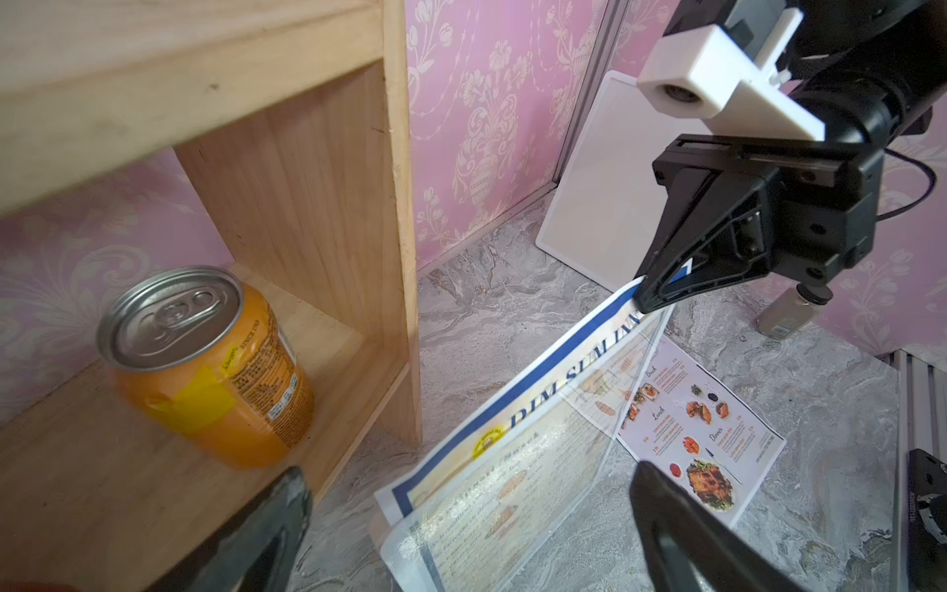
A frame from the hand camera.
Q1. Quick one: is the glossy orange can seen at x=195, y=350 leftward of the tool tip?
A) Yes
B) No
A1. A

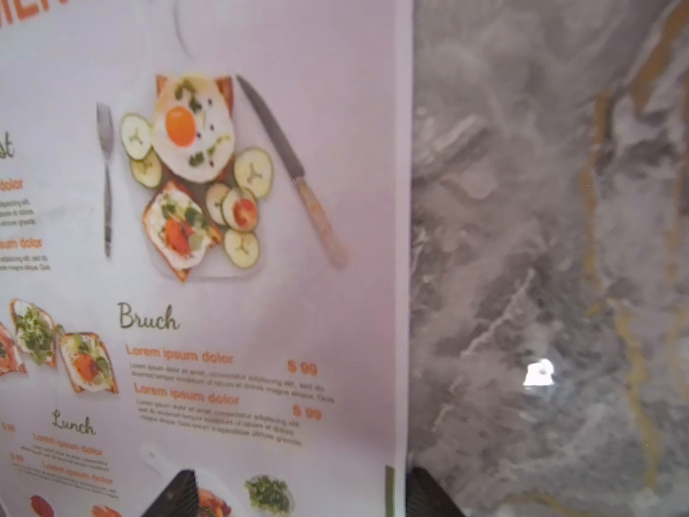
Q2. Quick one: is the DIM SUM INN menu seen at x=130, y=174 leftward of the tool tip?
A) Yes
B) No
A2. A

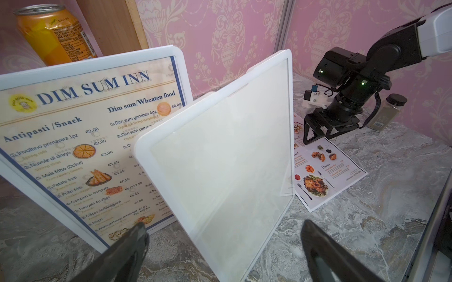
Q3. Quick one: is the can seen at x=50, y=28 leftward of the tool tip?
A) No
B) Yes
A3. B

